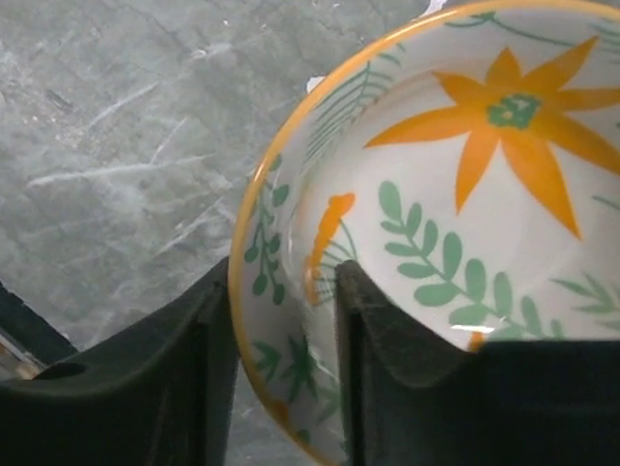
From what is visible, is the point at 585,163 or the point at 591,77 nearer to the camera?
the point at 591,77

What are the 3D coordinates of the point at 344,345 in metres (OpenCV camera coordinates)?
(0.007, 0.022, 0.111)

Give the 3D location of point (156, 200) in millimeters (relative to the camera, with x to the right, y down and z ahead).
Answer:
(-46, -10, 165)

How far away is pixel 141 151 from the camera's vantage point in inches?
6.30

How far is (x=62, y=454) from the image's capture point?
51 millimetres

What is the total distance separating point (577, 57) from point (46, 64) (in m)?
0.14

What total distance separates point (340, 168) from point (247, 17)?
0.163 ft

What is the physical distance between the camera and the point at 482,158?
0.15 metres

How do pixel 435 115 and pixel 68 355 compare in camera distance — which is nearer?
pixel 435 115

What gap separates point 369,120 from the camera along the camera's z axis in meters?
0.14

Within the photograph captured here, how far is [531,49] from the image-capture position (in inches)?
4.46

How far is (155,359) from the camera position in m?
0.08

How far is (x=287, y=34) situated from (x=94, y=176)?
0.07m

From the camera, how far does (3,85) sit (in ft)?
0.50

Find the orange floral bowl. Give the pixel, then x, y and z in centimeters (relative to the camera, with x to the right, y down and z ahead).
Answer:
(507,193), at (5.7, -1.1, 15.7)

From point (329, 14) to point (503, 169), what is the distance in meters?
0.07

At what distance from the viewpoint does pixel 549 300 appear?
162 mm

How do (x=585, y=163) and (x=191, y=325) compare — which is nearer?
(x=191, y=325)
